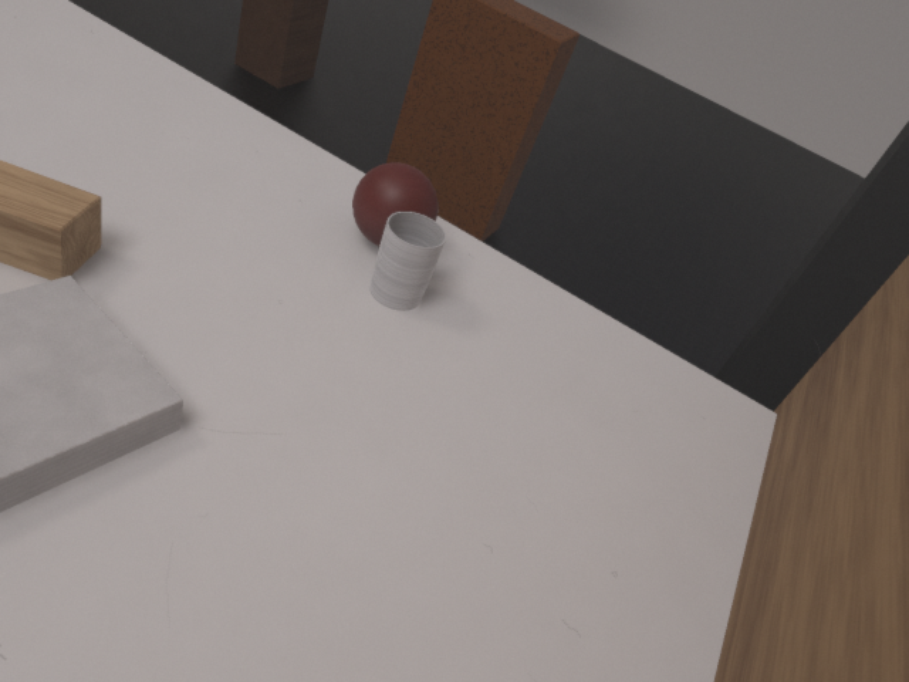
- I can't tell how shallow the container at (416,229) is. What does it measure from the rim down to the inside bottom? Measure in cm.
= 5
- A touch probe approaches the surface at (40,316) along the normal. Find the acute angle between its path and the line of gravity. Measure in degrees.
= 0
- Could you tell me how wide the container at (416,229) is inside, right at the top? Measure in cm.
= 4
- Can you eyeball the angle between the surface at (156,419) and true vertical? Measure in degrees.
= 1
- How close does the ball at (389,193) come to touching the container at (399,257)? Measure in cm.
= 1
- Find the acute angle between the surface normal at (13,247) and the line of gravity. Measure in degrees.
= 90
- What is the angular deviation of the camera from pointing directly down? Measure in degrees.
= 52
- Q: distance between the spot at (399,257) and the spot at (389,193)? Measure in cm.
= 6
